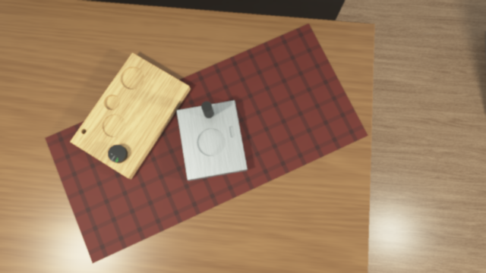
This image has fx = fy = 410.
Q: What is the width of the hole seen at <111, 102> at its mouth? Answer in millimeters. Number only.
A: 31
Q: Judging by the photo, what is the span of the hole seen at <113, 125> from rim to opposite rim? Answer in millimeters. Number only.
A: 45
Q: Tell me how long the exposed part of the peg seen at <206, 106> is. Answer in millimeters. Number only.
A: 52
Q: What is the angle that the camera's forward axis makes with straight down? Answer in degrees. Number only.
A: 11
